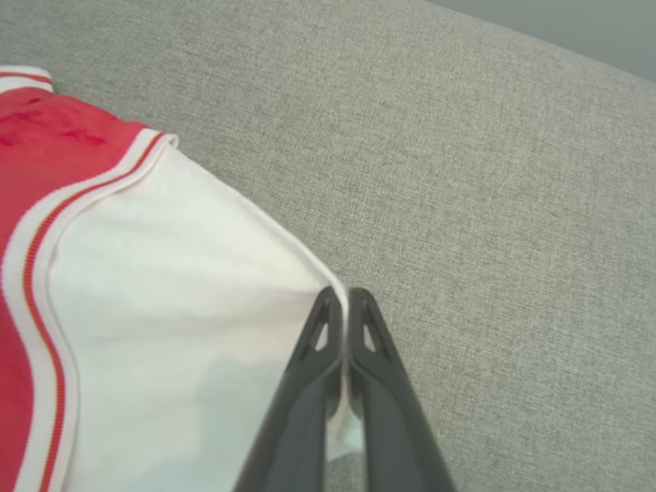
Q1. need distance the spot at pixel (47,280) to the spot at pixel (444,286)
[a] 15.2cm
[b] 7.0cm
[c] 71.4cm
[d] 32.9cm
A1. a

Q2. Could you estimate how far the spot at pixel (198,209) is from the camera?
[a] 89.0cm
[b] 15.2cm
[c] 49.3cm
[d] 27.3cm
A2. b

Q3. I'd like the distance from the camera to the spot at pixel (20,390).
[a] 13.2cm
[b] 4.5cm
[c] 2.6cm
[d] 7.7cm
A3. a

